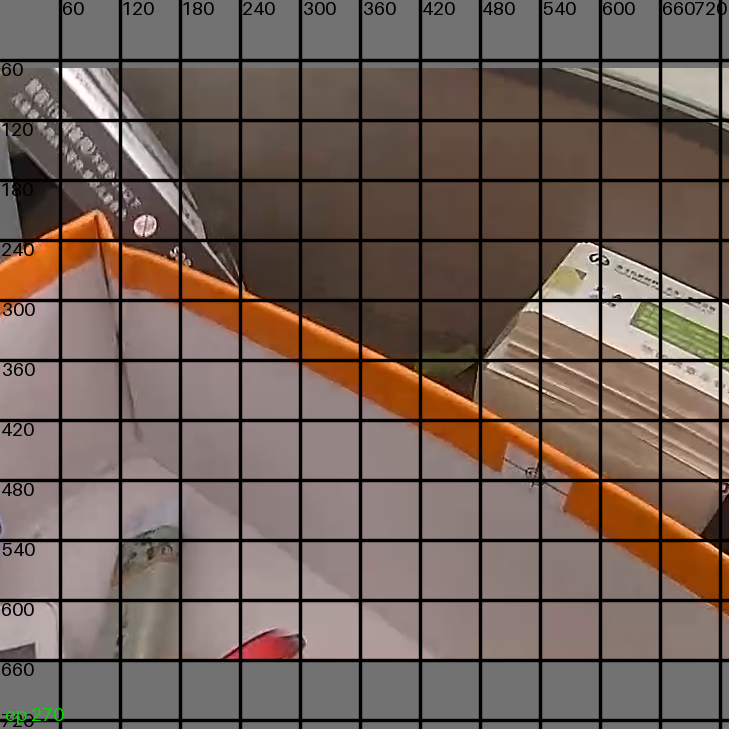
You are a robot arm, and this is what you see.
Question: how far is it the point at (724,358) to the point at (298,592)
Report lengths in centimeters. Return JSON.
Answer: {"value_cm": 15.6}

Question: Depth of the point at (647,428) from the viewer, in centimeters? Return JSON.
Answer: {"value_cm": 23.1}

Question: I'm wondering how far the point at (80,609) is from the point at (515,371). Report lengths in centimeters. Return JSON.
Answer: {"value_cm": 16.1}

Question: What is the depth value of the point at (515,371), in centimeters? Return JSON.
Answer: {"value_cm": 25.1}

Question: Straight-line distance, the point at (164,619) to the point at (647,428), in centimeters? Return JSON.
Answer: {"value_cm": 16.0}

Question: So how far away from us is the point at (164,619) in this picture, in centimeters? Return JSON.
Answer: {"value_cm": 20.1}

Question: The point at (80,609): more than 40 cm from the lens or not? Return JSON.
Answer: {"value": false}

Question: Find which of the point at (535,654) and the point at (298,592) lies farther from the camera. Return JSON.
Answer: {"value": "point at (298,592)"}

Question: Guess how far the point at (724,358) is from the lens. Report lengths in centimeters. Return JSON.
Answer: {"value_cm": 22.5}

